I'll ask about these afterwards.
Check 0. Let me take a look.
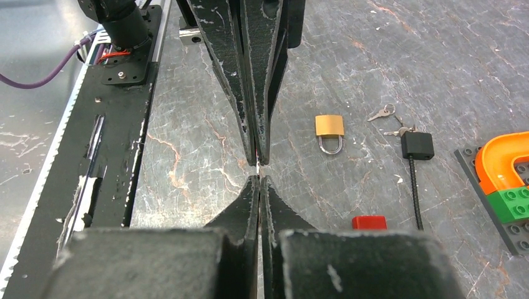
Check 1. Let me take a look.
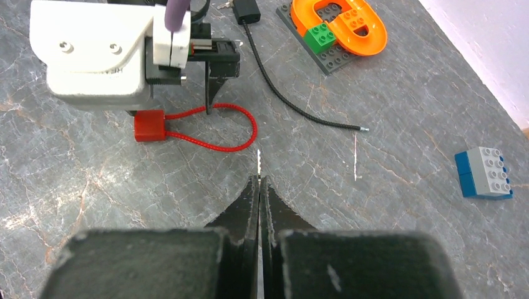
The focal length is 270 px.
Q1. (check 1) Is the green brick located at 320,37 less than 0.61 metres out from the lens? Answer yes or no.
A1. Yes

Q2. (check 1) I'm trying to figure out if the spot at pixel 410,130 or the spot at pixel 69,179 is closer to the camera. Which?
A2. The spot at pixel 69,179

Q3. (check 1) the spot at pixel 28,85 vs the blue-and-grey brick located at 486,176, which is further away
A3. The blue-and-grey brick located at 486,176

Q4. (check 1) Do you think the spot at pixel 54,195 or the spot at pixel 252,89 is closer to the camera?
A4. The spot at pixel 54,195

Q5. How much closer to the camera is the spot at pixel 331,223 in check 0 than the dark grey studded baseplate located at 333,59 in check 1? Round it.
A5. 0.08 metres

